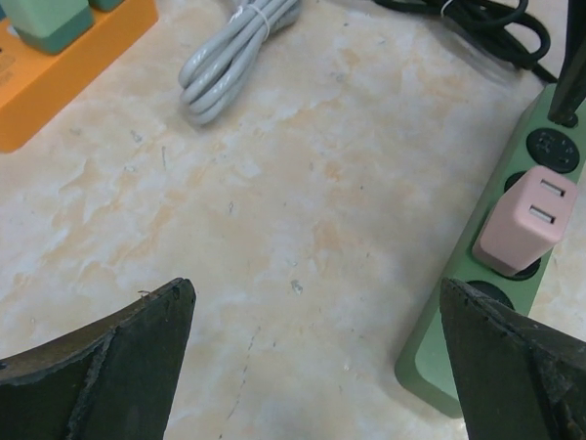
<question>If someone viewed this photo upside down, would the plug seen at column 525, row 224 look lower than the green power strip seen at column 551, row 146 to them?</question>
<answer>no</answer>
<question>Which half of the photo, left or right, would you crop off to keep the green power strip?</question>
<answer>left</answer>
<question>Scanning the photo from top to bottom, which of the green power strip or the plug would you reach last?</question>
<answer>the plug</answer>
